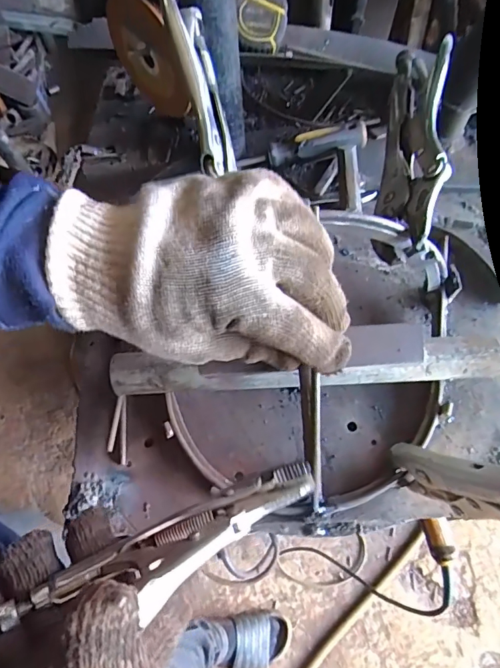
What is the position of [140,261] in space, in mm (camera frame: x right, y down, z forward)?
(-50, -33, 206)

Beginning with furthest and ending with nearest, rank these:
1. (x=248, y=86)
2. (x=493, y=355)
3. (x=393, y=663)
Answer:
(x=393, y=663)
(x=248, y=86)
(x=493, y=355)

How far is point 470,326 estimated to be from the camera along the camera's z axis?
15.49 inches

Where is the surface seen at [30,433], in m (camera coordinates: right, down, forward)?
(-0.597, 0.270, 1.217)

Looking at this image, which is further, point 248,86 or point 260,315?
point 248,86

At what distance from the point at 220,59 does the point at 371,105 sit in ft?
0.763

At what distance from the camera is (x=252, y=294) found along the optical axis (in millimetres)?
207

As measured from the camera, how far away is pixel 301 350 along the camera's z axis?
0.231 m

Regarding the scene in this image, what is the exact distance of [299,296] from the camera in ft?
0.737

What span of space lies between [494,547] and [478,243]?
95.7cm

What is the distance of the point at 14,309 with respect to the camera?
22.0cm

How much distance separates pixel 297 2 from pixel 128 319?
1.749 feet

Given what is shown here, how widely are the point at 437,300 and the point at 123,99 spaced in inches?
18.80

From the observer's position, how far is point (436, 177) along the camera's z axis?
316mm

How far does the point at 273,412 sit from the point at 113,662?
0.233 meters

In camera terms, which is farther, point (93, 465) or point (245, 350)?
point (93, 465)

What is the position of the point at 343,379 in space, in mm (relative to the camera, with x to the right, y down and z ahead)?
(72, 35, 342)

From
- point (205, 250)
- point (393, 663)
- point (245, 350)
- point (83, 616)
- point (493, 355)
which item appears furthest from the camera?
point (393, 663)

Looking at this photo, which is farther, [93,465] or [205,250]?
[93,465]

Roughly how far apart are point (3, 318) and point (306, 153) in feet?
1.198

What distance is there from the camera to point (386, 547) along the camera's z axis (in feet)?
3.523

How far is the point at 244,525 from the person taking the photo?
238mm

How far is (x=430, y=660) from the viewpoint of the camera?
99.4 centimetres
